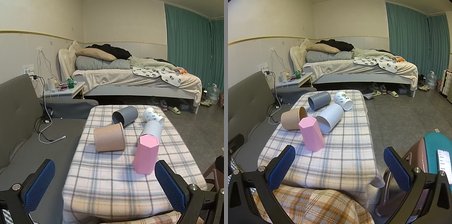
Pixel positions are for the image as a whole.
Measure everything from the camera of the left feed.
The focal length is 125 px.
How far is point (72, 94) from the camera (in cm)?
119.5
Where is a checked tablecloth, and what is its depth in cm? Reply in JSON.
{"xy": [109, 181], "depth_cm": 29.8}
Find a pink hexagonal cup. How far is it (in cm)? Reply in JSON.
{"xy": [145, 154], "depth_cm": 27.9}
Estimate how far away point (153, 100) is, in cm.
186.4
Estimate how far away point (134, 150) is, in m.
0.395
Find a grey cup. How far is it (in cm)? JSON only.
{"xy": [125, 116], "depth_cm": 48.7}
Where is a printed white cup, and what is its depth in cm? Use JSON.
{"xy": [153, 116], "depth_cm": 48.3}
